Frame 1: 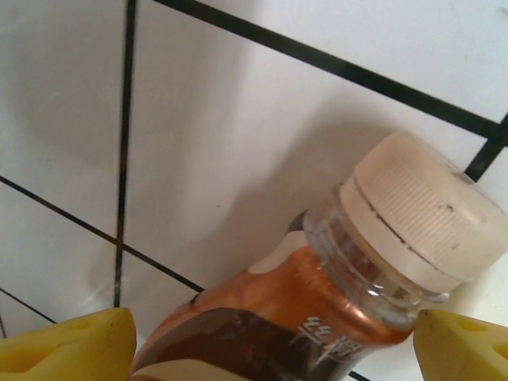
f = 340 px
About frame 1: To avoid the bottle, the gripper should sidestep left.
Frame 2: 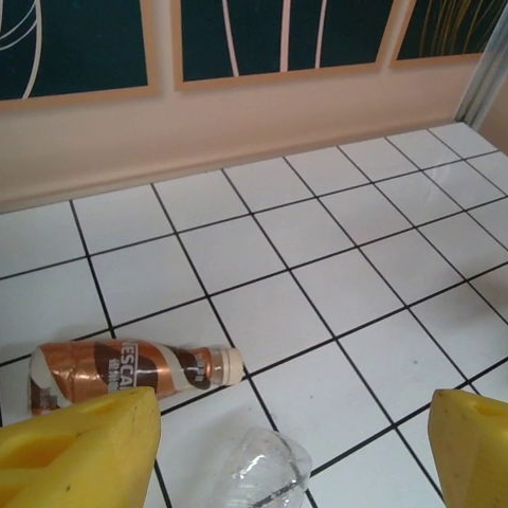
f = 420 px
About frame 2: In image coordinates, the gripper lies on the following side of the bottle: right.
